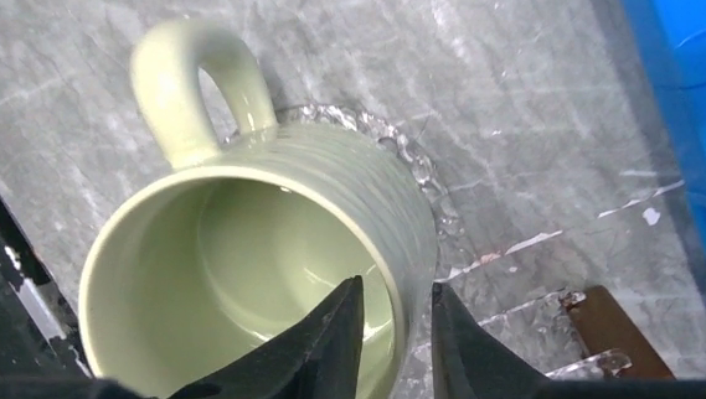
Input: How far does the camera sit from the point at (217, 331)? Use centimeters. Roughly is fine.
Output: 20 cm
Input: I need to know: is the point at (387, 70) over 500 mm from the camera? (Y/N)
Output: N
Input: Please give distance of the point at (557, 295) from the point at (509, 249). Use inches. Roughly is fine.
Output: 1 in
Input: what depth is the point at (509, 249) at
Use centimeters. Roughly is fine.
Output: 22 cm
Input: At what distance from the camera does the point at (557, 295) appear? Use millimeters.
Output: 214 mm
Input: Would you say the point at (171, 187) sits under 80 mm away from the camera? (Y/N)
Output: N
